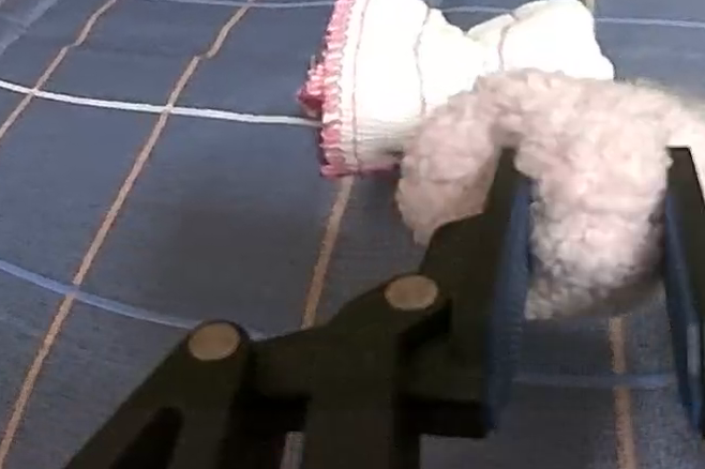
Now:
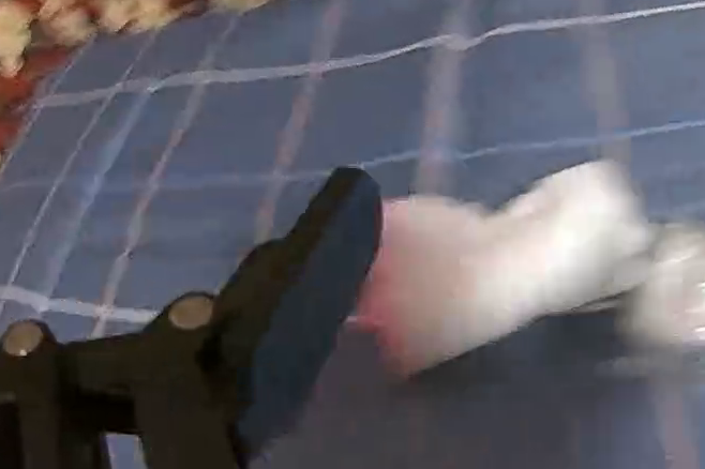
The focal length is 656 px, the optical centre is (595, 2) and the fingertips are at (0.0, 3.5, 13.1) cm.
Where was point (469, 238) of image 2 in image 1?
[432, 33]
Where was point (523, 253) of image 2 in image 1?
[484, 52]
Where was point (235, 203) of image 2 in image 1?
[200, 18]
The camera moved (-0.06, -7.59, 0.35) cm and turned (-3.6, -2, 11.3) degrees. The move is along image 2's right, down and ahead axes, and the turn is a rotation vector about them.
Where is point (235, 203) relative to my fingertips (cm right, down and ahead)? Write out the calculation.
In image 1: (200, 18)
Lens distortion: too large to triangulate
Depth by eye ≈ 29.2 cm
Right of the camera ≈ -18.7 cm
Down from the camera ≈ 10.4 cm
From the fingertips = (right, down, depth) - fingertips = (-18.7, 10.4, 29.2) - (0.0, 3.5, 13.1) = (-18.7, 6.9, 16.1) cm
Between the fingers? no
